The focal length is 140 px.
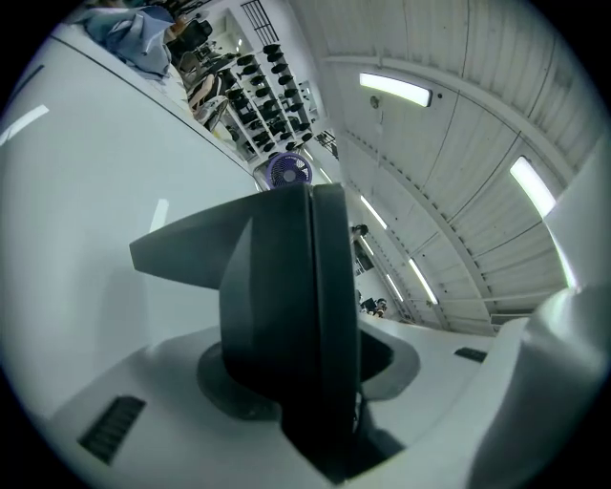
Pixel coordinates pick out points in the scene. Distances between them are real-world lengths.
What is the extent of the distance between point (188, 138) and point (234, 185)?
12.1cm

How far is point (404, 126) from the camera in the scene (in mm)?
1598

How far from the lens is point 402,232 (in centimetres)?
343.7

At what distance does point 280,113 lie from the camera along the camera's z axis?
206.7 cm

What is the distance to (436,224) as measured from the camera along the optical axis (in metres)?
1.908

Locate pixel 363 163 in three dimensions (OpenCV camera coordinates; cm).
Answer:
(151.4, -213.2, 341.5)

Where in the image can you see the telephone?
[277, 306]

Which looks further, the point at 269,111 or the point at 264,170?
the point at 269,111

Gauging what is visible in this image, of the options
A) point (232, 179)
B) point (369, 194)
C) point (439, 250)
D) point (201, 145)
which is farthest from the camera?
point (369, 194)

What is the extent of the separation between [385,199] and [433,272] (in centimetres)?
220.4

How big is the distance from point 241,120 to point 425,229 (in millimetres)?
4131

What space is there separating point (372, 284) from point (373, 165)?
150.79 inches

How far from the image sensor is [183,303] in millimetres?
81

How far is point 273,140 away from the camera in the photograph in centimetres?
248.9

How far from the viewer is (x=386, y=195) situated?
3290 millimetres

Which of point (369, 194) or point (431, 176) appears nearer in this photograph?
point (431, 176)

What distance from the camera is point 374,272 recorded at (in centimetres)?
485.6

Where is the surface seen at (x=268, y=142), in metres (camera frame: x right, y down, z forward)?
(-0.753, -2.033, 2.512)
